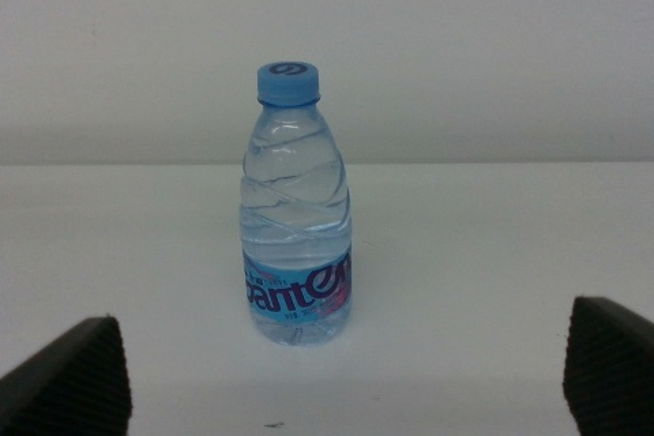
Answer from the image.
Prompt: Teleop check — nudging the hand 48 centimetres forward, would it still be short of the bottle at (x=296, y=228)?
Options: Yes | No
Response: No

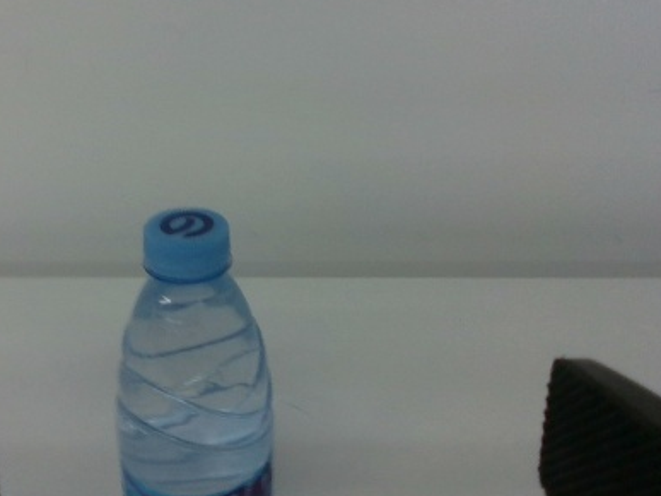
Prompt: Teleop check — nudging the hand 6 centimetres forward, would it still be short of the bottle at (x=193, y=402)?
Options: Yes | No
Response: Yes

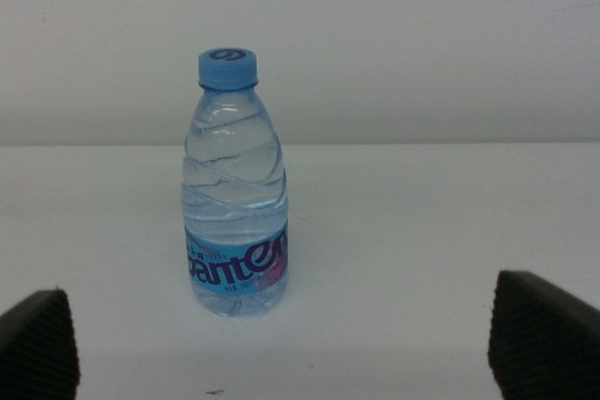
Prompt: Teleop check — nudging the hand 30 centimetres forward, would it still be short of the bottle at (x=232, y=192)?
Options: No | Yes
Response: No

